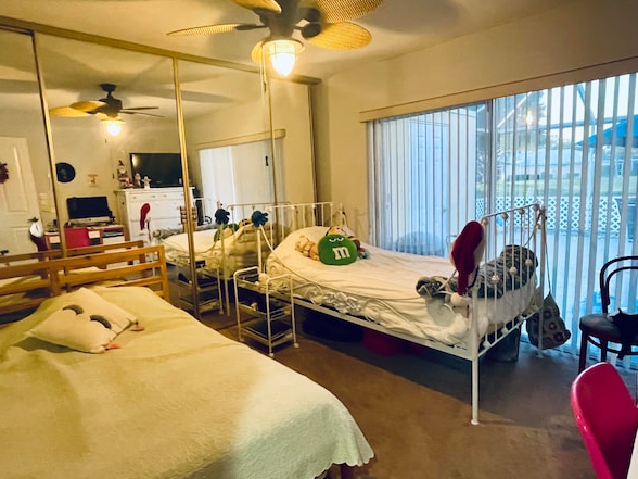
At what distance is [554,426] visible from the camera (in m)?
2.00

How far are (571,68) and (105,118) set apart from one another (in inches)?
128

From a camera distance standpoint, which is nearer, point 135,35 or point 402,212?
point 135,35

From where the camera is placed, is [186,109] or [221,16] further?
[186,109]

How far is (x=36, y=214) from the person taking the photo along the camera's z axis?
260cm

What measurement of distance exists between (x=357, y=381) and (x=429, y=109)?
2.21 metres

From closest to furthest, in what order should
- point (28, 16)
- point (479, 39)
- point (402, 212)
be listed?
point (28, 16) → point (479, 39) → point (402, 212)

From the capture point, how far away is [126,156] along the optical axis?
9.83 feet

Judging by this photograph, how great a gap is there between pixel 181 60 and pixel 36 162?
135 cm

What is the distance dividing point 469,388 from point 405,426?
0.58 meters

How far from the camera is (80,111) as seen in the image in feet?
9.05

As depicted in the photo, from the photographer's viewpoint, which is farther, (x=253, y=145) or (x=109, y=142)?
(x=253, y=145)

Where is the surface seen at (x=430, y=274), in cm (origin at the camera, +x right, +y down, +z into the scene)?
(78, 24, 269)

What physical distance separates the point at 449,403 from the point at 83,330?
2033mm

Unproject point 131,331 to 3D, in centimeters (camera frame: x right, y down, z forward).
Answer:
(-103, 51, 214)

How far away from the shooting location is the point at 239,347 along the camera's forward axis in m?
1.86

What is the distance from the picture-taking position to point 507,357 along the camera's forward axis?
2.64 metres

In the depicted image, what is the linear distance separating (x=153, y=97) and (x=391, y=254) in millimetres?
2335

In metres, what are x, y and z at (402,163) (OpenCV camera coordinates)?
(0.76, -0.70, 3.52)

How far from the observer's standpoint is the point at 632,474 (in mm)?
790

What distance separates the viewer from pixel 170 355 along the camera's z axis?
1.80 m

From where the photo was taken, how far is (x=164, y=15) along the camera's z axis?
244 cm

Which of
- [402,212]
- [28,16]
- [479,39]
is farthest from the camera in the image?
[402,212]
